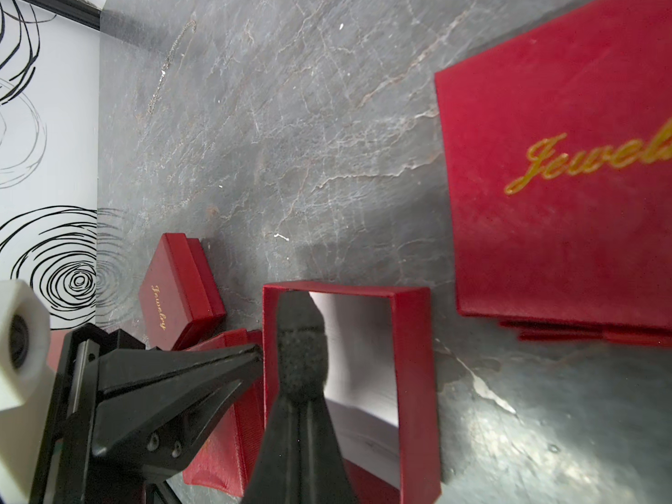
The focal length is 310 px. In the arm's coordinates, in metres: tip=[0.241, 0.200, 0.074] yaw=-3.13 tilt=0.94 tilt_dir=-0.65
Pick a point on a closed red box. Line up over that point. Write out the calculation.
Closed red box: pixel (176, 297)
Going straight down, the gripper lands at: (408, 354)
Error right in the image ≈ -0.176 m
Error up in the image ≈ 0.007 m
Image right, in the arm's axes = (cos(yaw), sin(yaw)) = (cos(-3.13), sin(-3.13)) = (-1.000, -0.012)
Image up, in the arm's axes = (-sin(yaw), cos(yaw)) = (0.012, -1.000)
Move = error right × image right + error up × image up = -0.176 × (-1.000, -0.012) + 0.007 × (0.012, -1.000) = (0.176, -0.005) m
Target = tip + move = (0.241, 0.200) + (0.176, -0.005) = (0.417, 0.195) m
Length of the move = √(0.176² + (-0.005)²) = 0.176 m
Lined up to begin with (within 0.02 m)? 0.176 ≥ 0.02, so no
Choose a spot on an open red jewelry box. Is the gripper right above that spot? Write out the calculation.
Open red jewelry box: pixel (414, 359)
Going straight down, the gripper lands at: (408, 354)
Error right in the image ≈ 0.012 m
Error up in the image ≈ 0.005 m
Image right, in the arm's axes = (cos(yaw), sin(yaw)) = (cos(-3.13), sin(-3.13)) = (-1.000, -0.012)
Image up, in the arm's axes = (-sin(yaw), cos(yaw)) = (0.012, -1.000)
Move = error right × image right + error up × image up = 0.012 × (-1.000, -0.012) + 0.005 × (0.012, -1.000) = (-0.012, -0.005) m
Target = tip + move = (0.241, 0.200) + (-0.012, -0.005) = (0.229, 0.195) m
Length of the move = √((-0.012)² + (-0.005)²) = 0.013 m
Lined up (within 0.02 m)? 0.013 < 0.02, so yes
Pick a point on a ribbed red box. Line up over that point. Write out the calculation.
Ribbed red box: pixel (241, 442)
Going straight down, the gripper lands at: (408, 354)
Error right in the image ≈ -0.084 m
Error up in the image ≈ -0.059 m
Image right, in the arm's axes = (cos(yaw), sin(yaw)) = (cos(-3.13), sin(-3.13)) = (-1.000, -0.012)
Image up, in the arm's axes = (-sin(yaw), cos(yaw)) = (0.012, -1.000)
Move = error right × image right + error up × image up = -0.084 × (-1.000, -0.012) + (-0.059) × (0.012, -1.000) = (0.083, 0.060) m
Target = tip + move = (0.241, 0.200) + (0.083, 0.060) = (0.324, 0.260) m
Length of the move = √(0.083² + 0.060²) = 0.102 m
Lined up to begin with (within 0.02 m)? 0.102 ≥ 0.02, so no
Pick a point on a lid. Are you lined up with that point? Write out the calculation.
Lid: pixel (580, 170)
Going straight down, the gripper lands at: (408, 354)
Error right in the image ≈ 0.063 m
Error up in the image ≈ 0.065 m
Image right, in the arm's axes = (cos(yaw), sin(yaw)) = (cos(-3.13), sin(-3.13)) = (-1.000, -0.012)
Image up, in the arm's axes = (-sin(yaw), cos(yaw)) = (0.012, -1.000)
Move = error right × image right + error up × image up = 0.063 × (-1.000, -0.012) + 0.065 × (0.012, -1.000) = (-0.062, -0.066) m
Target = tip + move = (0.241, 0.200) + (-0.062, -0.066) = (0.179, 0.134) m
Length of the move = √((-0.062)² + (-0.066)²) = 0.091 m
Lined up (within 0.02 m)? 0.091 ≥ 0.02, so no
